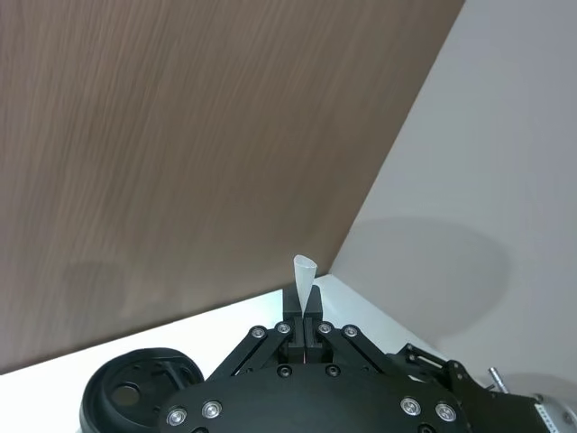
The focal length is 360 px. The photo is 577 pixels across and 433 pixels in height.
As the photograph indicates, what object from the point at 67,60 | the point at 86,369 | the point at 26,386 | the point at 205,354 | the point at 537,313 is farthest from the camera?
the point at 537,313

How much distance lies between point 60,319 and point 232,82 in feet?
0.953

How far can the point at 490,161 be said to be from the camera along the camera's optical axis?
0.656 m

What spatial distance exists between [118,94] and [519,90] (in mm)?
654

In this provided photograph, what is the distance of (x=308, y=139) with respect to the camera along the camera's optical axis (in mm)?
511

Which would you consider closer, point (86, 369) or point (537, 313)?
point (86, 369)

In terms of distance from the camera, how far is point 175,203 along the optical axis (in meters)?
0.382

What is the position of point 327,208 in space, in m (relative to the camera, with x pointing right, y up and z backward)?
(0.076, 0.018, -0.675)

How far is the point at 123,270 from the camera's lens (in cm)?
37.5

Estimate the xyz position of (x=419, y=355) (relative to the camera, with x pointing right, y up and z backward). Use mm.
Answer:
(111, -116, -297)

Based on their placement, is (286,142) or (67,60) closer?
(67,60)

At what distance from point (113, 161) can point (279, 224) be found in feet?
0.996

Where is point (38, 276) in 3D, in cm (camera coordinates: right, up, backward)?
(-21.7, -5.0, -30.6)

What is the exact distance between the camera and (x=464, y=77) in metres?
0.669

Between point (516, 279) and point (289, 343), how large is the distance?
0.641m

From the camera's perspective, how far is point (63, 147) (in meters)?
0.268

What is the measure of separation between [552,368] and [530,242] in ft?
0.742

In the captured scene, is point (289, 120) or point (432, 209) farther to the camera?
point (432, 209)

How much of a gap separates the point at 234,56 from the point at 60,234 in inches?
8.95

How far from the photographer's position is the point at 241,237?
509 millimetres

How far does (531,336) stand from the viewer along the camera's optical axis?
0.636m

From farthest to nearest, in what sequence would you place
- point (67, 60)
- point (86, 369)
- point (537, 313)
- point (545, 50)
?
point (537, 313)
point (545, 50)
point (86, 369)
point (67, 60)

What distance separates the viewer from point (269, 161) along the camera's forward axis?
468mm
